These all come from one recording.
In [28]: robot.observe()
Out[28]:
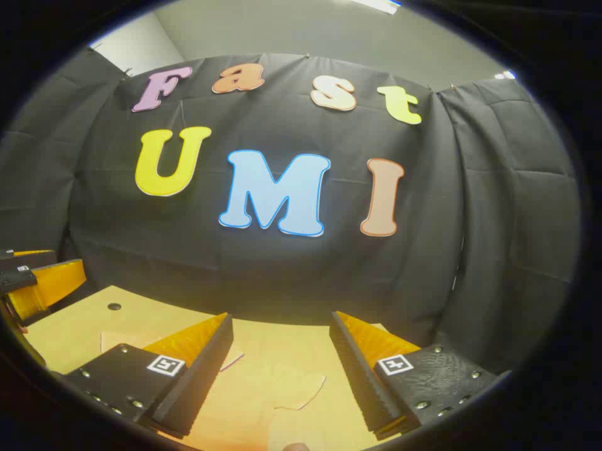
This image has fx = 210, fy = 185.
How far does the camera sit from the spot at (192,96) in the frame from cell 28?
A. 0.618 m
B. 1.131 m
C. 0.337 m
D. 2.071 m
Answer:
A
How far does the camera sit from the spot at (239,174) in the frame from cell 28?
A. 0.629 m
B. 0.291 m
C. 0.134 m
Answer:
A
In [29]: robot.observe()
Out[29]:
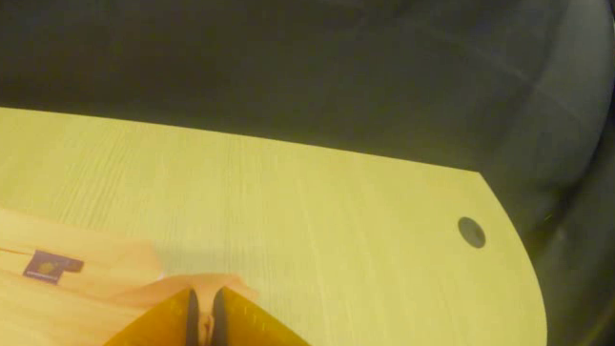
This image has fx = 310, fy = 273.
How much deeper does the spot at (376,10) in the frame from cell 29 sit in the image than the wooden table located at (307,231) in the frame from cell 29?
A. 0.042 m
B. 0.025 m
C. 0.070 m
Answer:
A
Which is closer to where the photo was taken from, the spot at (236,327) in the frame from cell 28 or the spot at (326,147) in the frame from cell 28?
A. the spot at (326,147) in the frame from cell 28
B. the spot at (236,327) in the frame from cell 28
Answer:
B
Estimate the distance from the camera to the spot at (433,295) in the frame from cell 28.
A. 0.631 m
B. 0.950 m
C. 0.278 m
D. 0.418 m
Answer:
A
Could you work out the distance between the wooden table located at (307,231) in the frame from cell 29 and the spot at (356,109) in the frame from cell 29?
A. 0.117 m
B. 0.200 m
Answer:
B
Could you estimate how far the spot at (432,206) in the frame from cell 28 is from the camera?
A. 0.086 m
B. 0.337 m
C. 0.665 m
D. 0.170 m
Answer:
C
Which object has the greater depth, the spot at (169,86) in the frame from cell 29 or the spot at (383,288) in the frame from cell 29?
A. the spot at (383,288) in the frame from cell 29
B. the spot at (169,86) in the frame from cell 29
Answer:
B
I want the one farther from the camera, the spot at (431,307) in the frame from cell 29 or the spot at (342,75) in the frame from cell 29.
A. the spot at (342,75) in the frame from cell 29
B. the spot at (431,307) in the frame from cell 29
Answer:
A
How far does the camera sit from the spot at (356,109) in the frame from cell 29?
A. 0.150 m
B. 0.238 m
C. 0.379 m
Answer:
C
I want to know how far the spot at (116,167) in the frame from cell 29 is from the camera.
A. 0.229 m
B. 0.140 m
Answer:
A
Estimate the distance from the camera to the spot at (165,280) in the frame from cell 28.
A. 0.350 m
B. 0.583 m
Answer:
B
